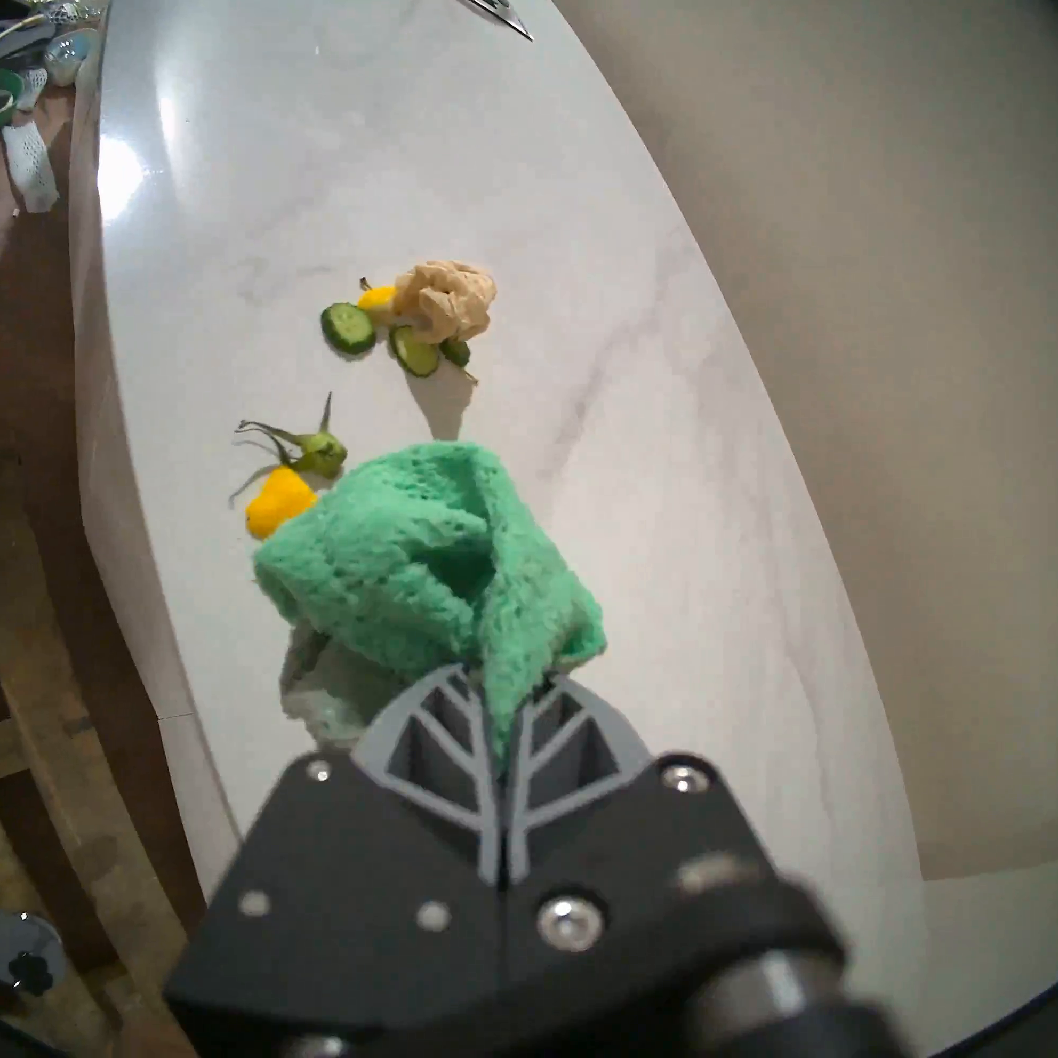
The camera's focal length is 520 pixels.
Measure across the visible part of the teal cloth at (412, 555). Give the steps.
True size ≈ 6.1 cm
Edges: (331, 487), (553, 674)
Size in the image = √((553 − 331)² + (674 − 487)²) = 290 px
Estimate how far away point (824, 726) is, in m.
0.516
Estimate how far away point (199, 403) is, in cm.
18.8
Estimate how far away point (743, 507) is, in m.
0.539
